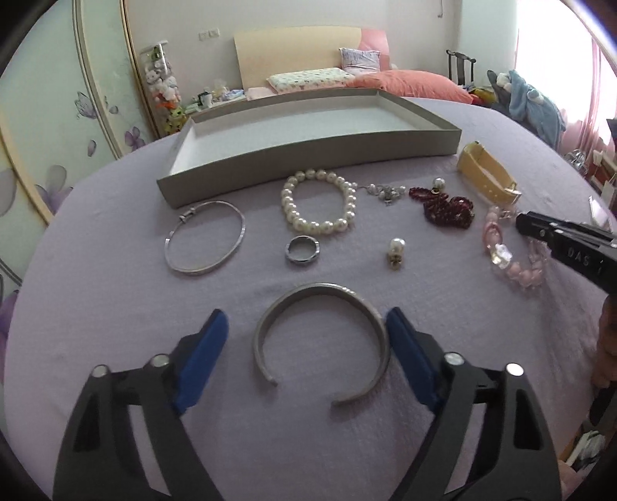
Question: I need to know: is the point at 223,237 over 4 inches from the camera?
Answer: Yep

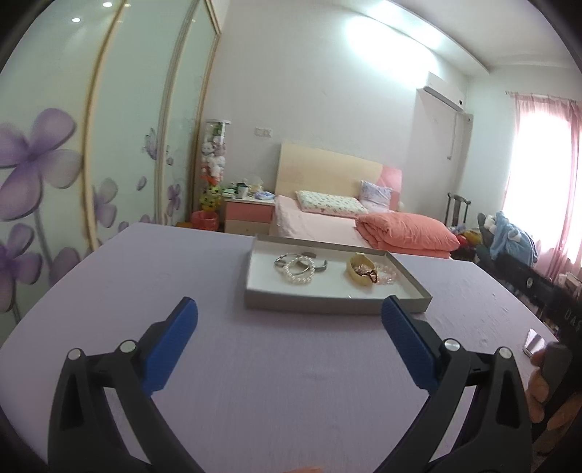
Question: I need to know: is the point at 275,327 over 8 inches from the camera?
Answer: Yep

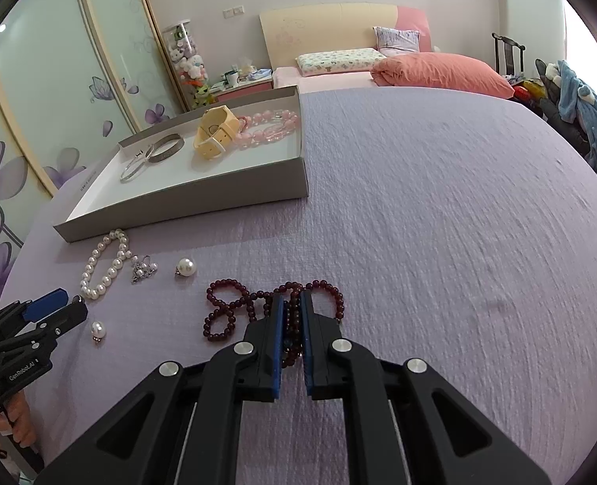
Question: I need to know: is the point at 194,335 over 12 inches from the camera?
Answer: Nope

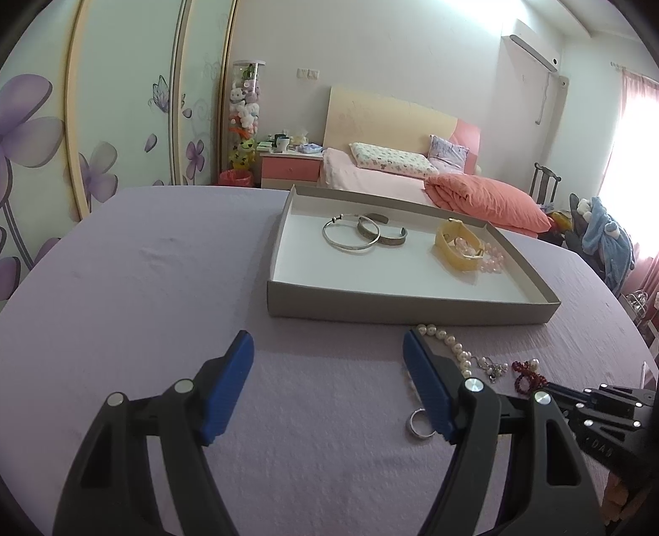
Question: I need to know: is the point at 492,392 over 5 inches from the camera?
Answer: Nope

